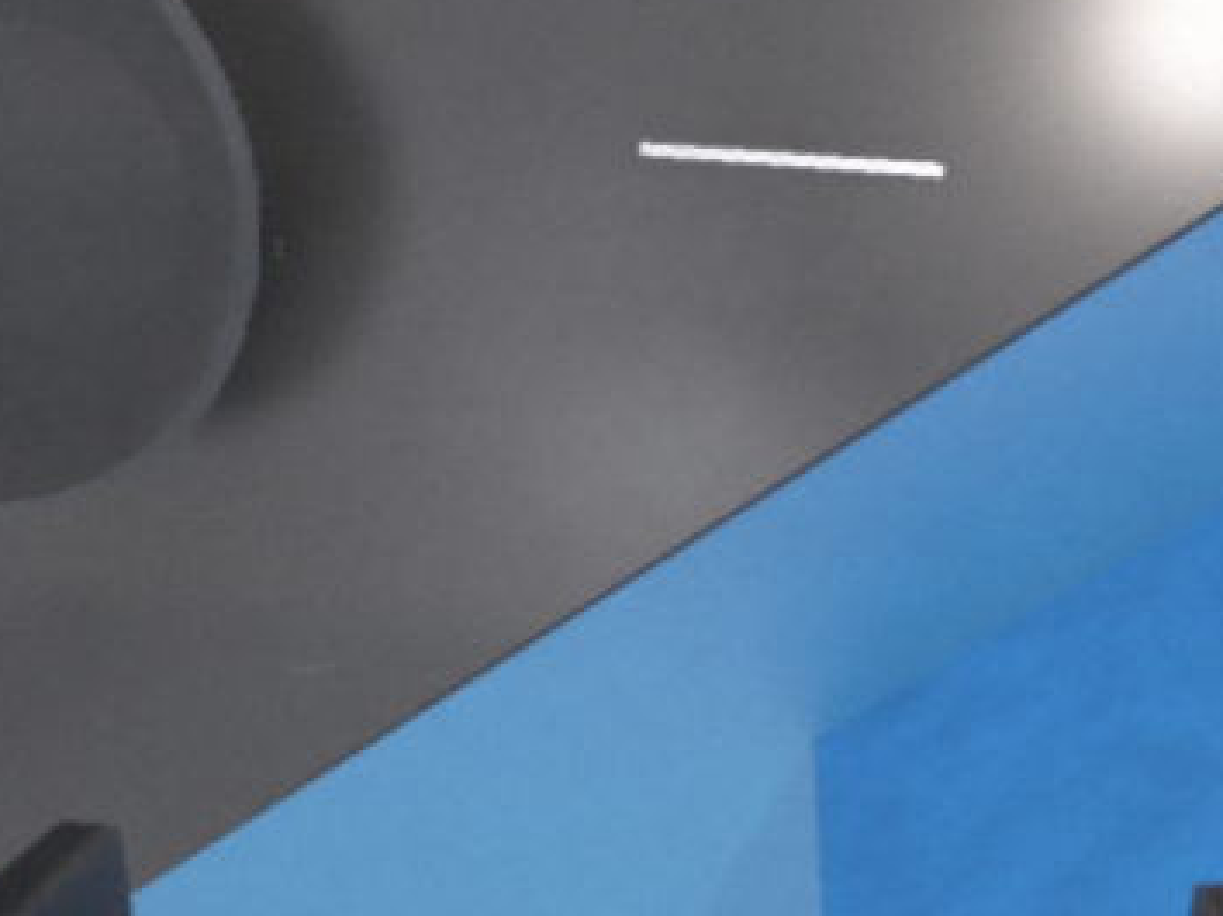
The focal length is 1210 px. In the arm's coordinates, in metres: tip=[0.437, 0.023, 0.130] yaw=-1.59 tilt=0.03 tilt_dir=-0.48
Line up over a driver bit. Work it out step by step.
Driver bit: pixel (792, 160)
Where the gripper would land: (723, 486)
Error right in the image ≈ 0.010 m
Error up in the image ≈ 0.059 m
Image right, in the arm's axes = (cos(yaw), sin(yaw)) = (cos(-1.59), sin(-1.59)) = (-0.019, -1.000)
Image up, in the arm's axes = (-sin(yaw), cos(yaw)) = (1.000, -0.019)
Move = error right × image right + error up × image up = 0.010 × (-0.019, -1.000) + 0.059 × (1.000, -0.019) = (0.059, -0.011) m
Goal = tip + move = (0.437, 0.023) + (0.059, -0.011) = (0.496, 0.012) m
Length of the move = √(0.059² + (-0.011)²) = 0.060 m
Already lined up (within 0.02 m)? 0.060 ≥ 0.02, so no
